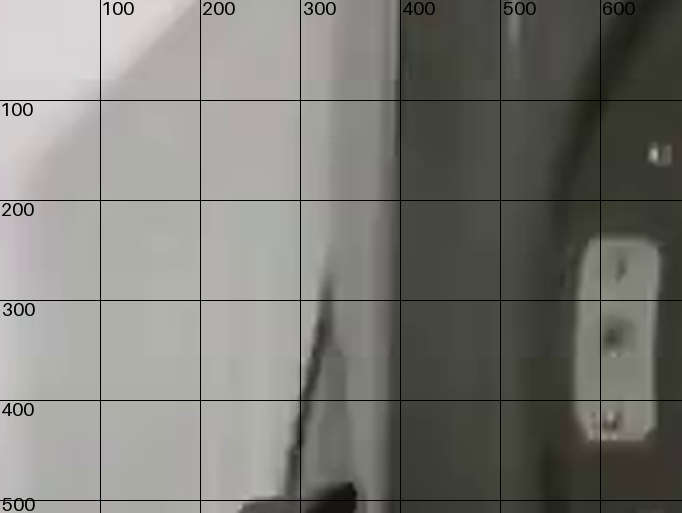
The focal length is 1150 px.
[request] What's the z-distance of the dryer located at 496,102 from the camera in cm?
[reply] 45.7
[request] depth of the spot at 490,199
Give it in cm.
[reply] 45.9
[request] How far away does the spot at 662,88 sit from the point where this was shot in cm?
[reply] 46.3
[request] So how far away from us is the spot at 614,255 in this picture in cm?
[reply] 46.4
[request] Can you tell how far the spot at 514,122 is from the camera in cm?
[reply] 45.7
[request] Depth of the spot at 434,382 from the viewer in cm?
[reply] 46.3
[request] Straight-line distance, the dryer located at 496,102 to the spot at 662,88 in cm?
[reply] 7.2
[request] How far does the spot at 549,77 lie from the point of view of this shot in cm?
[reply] 45.5
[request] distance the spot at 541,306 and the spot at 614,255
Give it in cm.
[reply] 3.8
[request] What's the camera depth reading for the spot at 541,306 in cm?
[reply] 46.0
